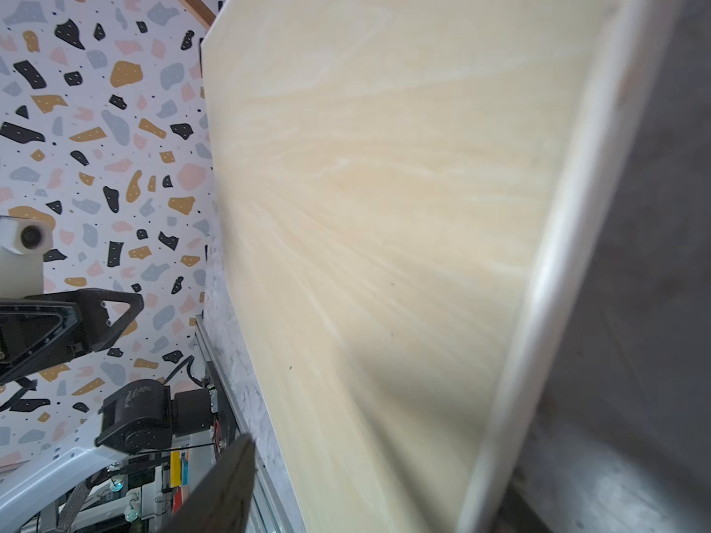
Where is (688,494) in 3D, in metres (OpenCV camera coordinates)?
(0.087, 0.056, 0.083)

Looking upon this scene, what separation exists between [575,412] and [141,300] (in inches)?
14.61

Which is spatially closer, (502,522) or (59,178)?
(502,522)

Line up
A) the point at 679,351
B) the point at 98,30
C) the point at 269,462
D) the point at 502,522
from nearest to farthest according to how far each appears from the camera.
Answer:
the point at 502,522, the point at 679,351, the point at 269,462, the point at 98,30

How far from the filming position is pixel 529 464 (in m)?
0.116

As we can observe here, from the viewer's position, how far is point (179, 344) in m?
0.767

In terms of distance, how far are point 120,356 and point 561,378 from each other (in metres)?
0.864

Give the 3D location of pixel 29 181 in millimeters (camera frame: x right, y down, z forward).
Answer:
(-612, -148, 582)

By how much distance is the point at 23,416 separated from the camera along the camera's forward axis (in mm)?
631

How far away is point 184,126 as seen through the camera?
2.282ft

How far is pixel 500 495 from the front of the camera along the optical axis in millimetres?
69

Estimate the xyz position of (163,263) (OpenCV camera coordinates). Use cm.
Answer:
(-44.5, -0.7, 72.0)

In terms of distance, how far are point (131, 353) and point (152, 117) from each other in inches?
19.30

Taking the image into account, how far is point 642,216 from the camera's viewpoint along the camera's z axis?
0.091 meters

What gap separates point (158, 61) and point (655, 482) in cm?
87.2

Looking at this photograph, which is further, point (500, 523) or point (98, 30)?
point (98, 30)

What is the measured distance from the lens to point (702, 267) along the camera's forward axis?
0.082 metres

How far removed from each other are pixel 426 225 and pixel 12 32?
2.786ft

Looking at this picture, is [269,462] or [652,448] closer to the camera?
[652,448]

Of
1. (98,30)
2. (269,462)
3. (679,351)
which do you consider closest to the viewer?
(679,351)

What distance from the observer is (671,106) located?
0.086 meters

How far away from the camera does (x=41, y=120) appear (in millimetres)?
576

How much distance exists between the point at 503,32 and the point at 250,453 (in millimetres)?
108
